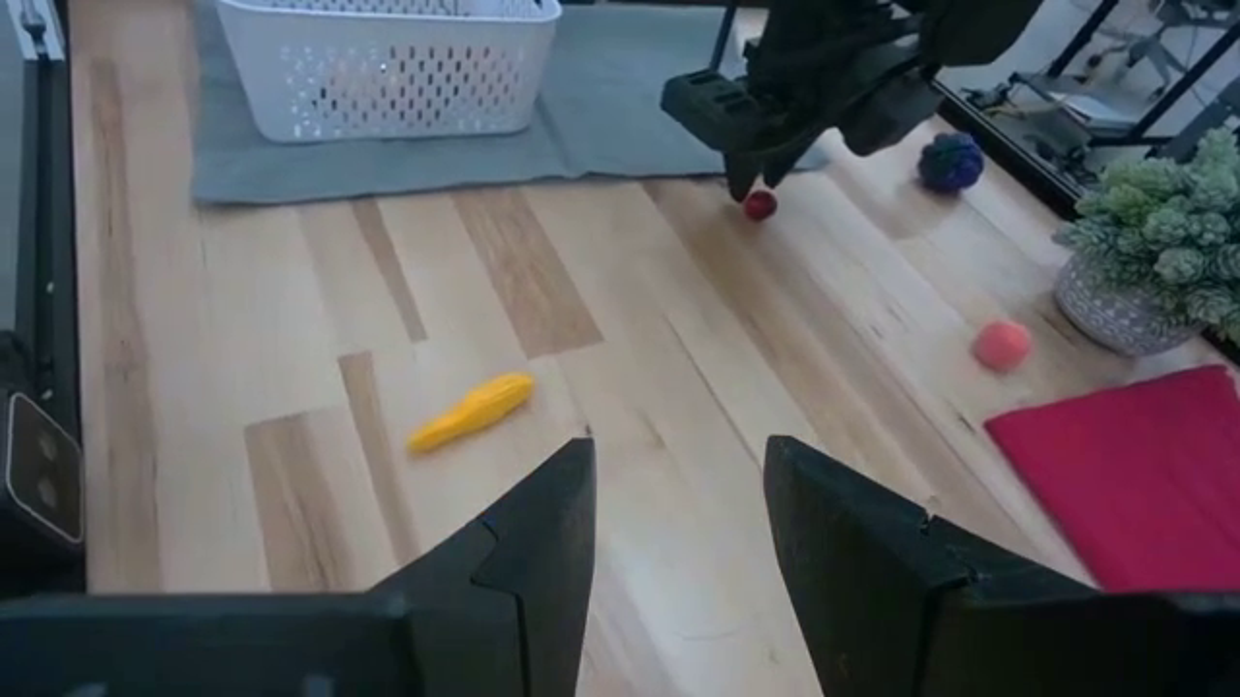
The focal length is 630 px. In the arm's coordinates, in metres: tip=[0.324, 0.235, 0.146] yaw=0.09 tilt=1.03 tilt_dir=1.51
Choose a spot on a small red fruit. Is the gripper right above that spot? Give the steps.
Small red fruit: at (760, 204)
Spot straight below the gripper: (539, 659)
Error right in the image ~ 0.131 m
Error up in the image ~ 0.305 m
Image right, in the arm's axes = (cos(yaw), sin(yaw)) = (cos(0.09), sin(0.09)) = (0.996, 0.090)
Image up, in the arm's axes = (-sin(yaw), cos(yaw)) = (-0.090, 0.996)
Move = error right * image right + error up * image up = 0.131 * (0.996, 0.090) + 0.305 * (-0.090, 0.996) = (0.103, 0.316) m
New position = tip + move = (0.324, 0.235) + (0.103, 0.316) = (0.427, 0.551) m
Distance to move = sqrt(0.103**2 + 0.316**2) = 0.332 m
Lined up (within 0.02 m)? 0.332 >= 0.02, so no
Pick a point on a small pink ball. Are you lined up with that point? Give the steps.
Small pink ball: at (1004, 341)
Spot straight below the gripper: (539, 659)
Error right in the image ~ 0.282 m
Error up in the image ~ 0.200 m
Image right, in the arm's axes = (cos(yaw), sin(yaw)) = (cos(0.09), sin(0.09)) = (0.996, 0.090)
Image up, in the arm's axes = (-sin(yaw), cos(yaw)) = (-0.090, 0.996)
Move = error right * image right + error up * image up = 0.282 * (0.996, 0.090) + 0.200 * (-0.090, 0.996) = (0.263, 0.225) m
New position = tip + move = (0.324, 0.235) + (0.263, 0.225) = (0.587, 0.460) m
Distance to move = sqrt(0.263**2 + 0.225**2) = 0.346 m
Lined up (within 0.02 m)? 0.346 >= 0.02, so no
